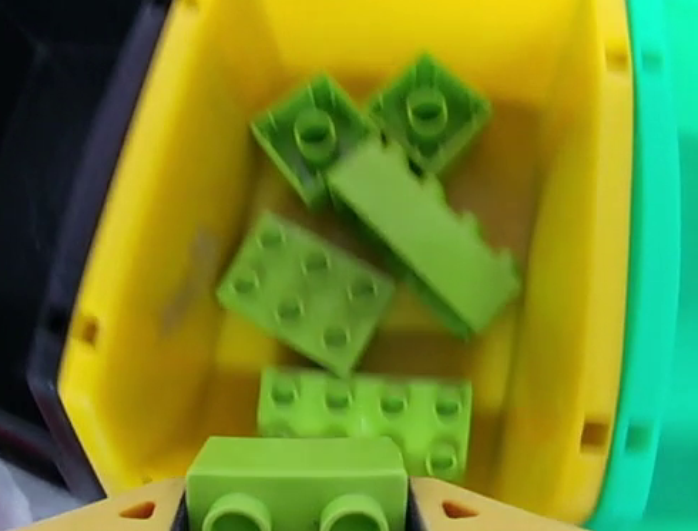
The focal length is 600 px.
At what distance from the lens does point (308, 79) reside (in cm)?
20.9

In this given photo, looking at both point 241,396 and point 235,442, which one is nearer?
point 235,442

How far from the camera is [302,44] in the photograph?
0.632 ft

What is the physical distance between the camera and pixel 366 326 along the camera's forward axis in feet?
0.581

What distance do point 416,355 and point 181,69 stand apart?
0.115 meters

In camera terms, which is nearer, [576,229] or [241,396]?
[576,229]

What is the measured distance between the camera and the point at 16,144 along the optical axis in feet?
0.744

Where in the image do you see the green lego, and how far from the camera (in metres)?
(297, 524), 0.077 metres

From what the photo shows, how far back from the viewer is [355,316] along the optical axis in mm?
179

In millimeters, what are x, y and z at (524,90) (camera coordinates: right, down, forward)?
(61, -58, 194)

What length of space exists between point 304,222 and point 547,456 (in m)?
0.112

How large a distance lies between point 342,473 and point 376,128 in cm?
12.9

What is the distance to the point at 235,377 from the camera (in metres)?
0.198

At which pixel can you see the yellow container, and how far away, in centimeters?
[563, 197], 15.9 centimeters

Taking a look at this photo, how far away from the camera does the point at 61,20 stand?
0.679ft

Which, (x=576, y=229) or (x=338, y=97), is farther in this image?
(x=338, y=97)

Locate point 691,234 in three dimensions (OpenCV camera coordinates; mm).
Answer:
(128, -8, 195)

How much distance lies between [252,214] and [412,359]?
7.2 cm

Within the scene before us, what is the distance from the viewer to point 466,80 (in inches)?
7.73
